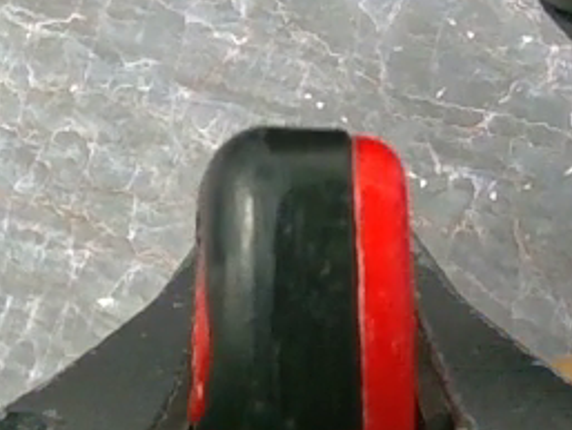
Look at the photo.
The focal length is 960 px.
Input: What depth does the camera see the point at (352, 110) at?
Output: 444 mm
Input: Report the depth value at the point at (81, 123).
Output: 466 mm
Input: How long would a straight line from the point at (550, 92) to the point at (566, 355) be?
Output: 117 mm
